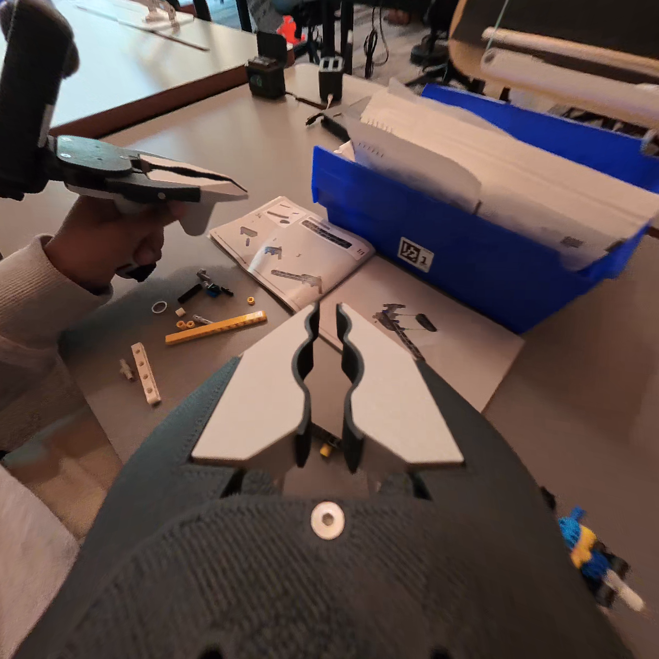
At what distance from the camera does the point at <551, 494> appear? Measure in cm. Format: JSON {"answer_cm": 19.6}
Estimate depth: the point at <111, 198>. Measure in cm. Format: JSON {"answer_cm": 22.7}
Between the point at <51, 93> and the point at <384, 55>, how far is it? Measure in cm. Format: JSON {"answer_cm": 371.5}
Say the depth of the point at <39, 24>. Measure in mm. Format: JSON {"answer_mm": 165}
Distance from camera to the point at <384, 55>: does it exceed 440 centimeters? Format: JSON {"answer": false}
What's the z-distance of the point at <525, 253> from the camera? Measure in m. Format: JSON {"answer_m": 0.211}
